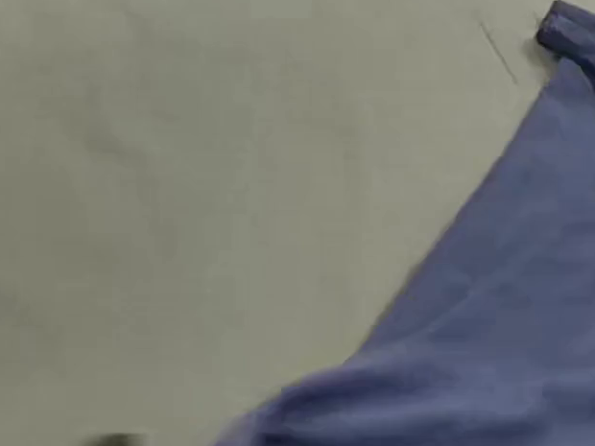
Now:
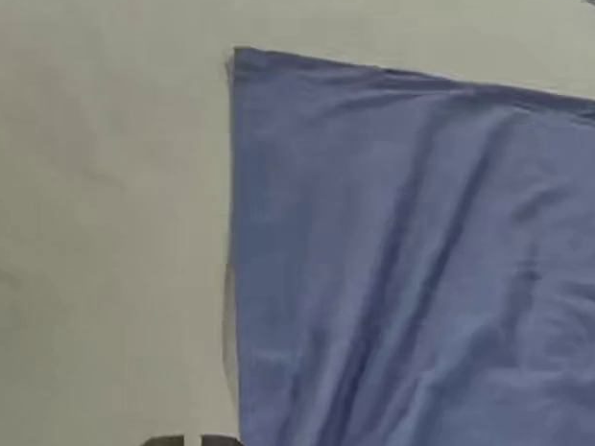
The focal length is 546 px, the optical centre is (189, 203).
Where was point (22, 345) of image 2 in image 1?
out of view
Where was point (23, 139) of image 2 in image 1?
[3, 100]
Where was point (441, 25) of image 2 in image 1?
out of view
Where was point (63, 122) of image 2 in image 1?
[55, 77]
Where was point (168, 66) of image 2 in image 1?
[189, 8]
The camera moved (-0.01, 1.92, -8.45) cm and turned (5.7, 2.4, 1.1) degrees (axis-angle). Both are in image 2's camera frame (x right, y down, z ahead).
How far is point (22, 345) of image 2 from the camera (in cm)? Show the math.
Match in image 1: out of view, so can't triangulate
Estimated depth ~ 25.0 cm
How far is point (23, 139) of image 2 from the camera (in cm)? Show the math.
Match in image 1: (3, 100)
Lens distortion: too large to triangulate
Estimated depth ~ 38.8 cm
